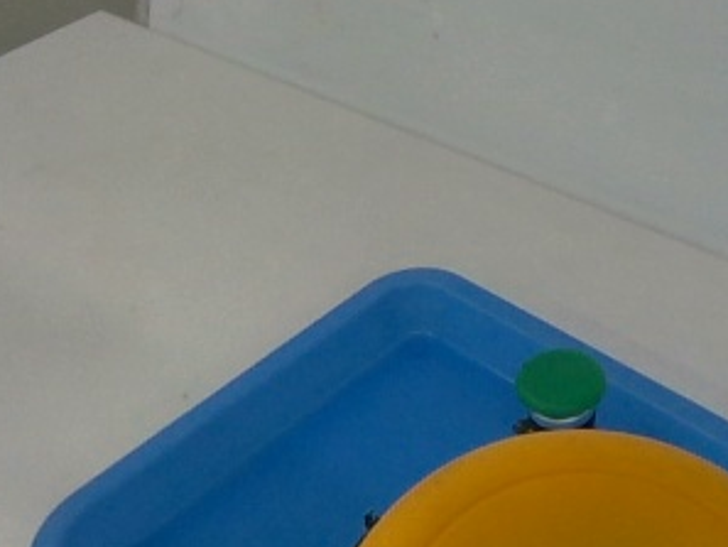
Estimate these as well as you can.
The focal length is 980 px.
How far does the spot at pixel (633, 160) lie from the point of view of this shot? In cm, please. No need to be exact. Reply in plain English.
The depth of the spot at pixel (633, 160) is 61 centimetres.
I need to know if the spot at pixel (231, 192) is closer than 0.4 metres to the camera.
nope
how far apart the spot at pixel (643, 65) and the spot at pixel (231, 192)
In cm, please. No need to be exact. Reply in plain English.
Taking depth into account, the spot at pixel (643, 65) and the spot at pixel (231, 192) are 29 centimetres apart.
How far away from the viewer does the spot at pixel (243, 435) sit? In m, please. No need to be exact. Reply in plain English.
In camera coordinates, the spot at pixel (243, 435) has a depth of 0.49 metres.
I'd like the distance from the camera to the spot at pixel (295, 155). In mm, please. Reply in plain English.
In this image, the depth of the spot at pixel (295, 155) is roughly 730 millimetres.
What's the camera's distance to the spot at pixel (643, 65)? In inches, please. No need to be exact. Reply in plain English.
The spot at pixel (643, 65) appears at a camera distance of 23 inches.
